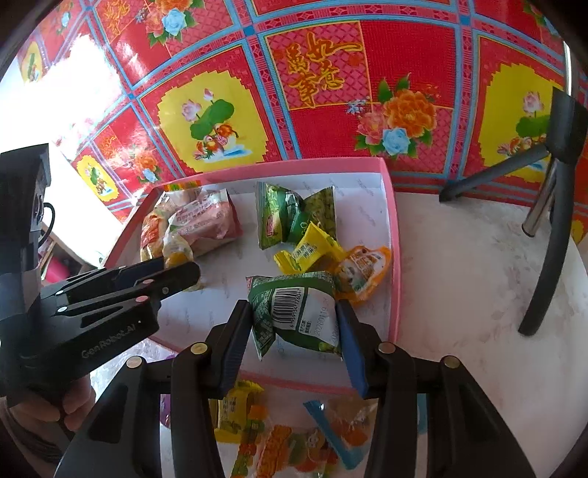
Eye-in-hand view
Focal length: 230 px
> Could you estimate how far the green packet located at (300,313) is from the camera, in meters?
about 0.104 meters
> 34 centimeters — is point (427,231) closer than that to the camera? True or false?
true
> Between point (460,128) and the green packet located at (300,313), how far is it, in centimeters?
about 17.6 centimeters
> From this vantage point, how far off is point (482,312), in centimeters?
about 10.7 centimeters
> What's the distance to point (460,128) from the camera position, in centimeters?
about 12.0 centimeters
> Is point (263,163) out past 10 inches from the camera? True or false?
false
